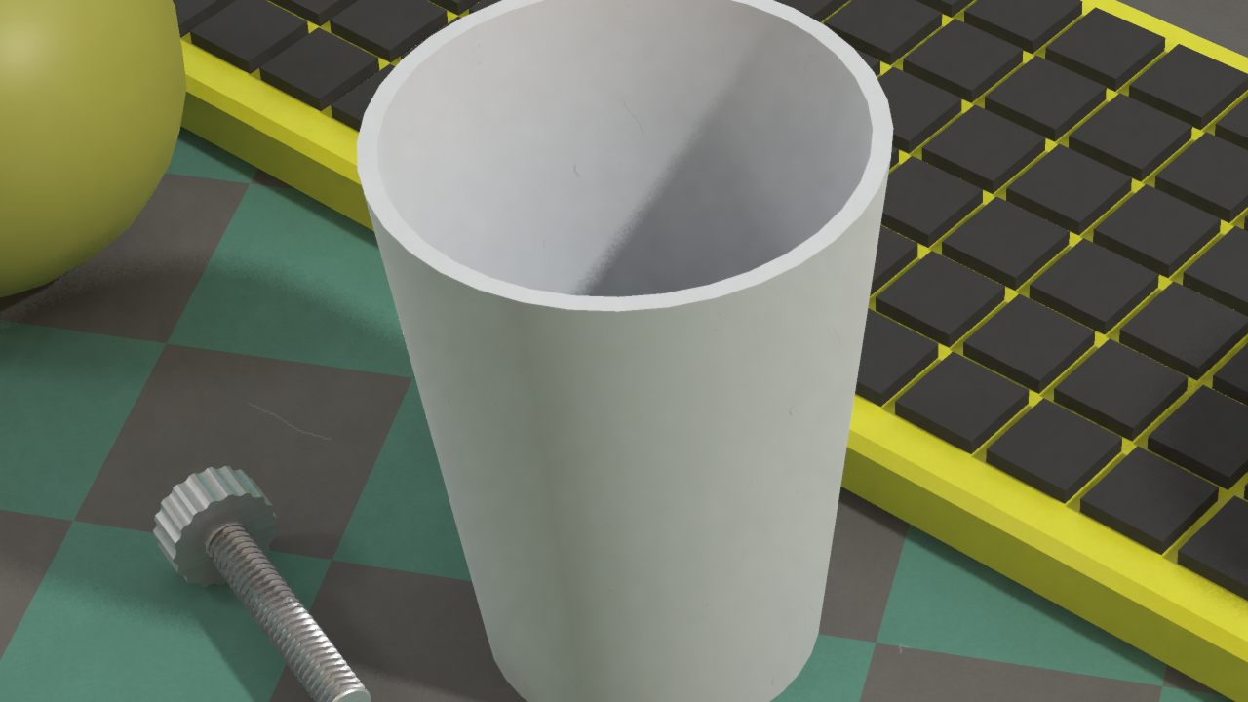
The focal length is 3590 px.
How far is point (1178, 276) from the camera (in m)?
0.628
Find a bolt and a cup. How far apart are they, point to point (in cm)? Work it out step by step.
Bolt: pixel (233, 550), depth ≈ 59.0 cm
Cup: pixel (647, 412), depth ≈ 51.2 cm
Difference across the image ≈ 7.2 cm
Depth difference = 59.0 - 51.2 = 7.8 cm
Total distance = √(difference across the image² + depth difference²) = √(7.2² + 7.8²) = 10.6 cm
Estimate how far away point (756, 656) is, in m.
0.564
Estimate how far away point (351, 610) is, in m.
0.596
